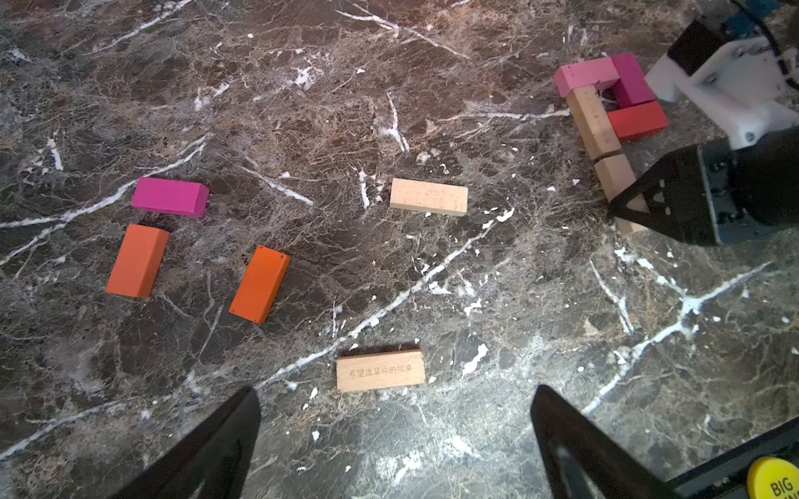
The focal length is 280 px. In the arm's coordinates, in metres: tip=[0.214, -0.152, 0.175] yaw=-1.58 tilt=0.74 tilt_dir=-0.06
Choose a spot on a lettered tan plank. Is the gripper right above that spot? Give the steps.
Lettered tan plank: pixel (379, 370)
Where the gripper would land: (385, 354)
Error right in the picture ≈ -0.005 m
Error up in the picture ≈ -0.012 m
Picture right, in the arm's axes = (cos(yaw), sin(yaw)) = (cos(-1.58), sin(-1.58)) = (-0.009, -1.000)
Picture up, in the arm's axes = (-sin(yaw), cos(yaw)) = (1.000, -0.009)
Move = error right × picture right + error up × picture up = -0.005 × (-0.009, -1.000) + (-0.012) × (1.000, -0.009) = (-0.012, 0.005) m
Goal = tip + move = (0.214, -0.152) + (-0.012, 0.005) = (0.202, -0.147) m
Length of the move = √((-0.012)² + 0.005²) = 0.013 m
Lined up (within 0.02 m)? 0.013 < 0.02, so yes
